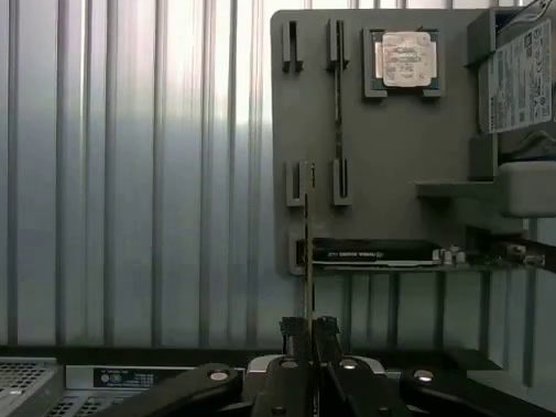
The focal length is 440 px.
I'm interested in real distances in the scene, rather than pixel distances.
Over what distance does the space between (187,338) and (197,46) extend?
238 mm

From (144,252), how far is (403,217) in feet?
0.694

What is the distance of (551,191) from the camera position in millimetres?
216

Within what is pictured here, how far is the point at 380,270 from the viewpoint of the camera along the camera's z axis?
28.1 cm

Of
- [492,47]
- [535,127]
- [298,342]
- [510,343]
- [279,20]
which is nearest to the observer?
[298,342]

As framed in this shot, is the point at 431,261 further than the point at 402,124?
No

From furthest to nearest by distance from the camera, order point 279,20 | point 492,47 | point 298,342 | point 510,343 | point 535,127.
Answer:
point 510,343
point 279,20
point 492,47
point 535,127
point 298,342

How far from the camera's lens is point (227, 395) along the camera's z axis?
9.7 centimetres

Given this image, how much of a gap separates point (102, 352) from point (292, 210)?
186 mm

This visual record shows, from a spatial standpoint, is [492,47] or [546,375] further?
[546,375]

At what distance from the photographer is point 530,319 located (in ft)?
1.200

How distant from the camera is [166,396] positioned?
0.091 metres

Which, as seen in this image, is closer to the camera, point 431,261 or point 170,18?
point 431,261

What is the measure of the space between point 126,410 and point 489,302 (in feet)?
1.152

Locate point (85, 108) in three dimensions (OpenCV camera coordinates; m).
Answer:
(-0.157, -0.082, 0.350)

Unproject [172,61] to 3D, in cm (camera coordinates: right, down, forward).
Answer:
(-8.6, -12.0, 34.9)

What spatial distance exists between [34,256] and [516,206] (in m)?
0.347

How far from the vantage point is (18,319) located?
352 mm

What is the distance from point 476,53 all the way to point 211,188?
0.769ft

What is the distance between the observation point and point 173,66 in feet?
1.147

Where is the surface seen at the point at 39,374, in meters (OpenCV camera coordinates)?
(-0.175, 0.122, 0.319)

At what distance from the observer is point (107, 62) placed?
348 mm

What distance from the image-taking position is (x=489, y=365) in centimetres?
31.9
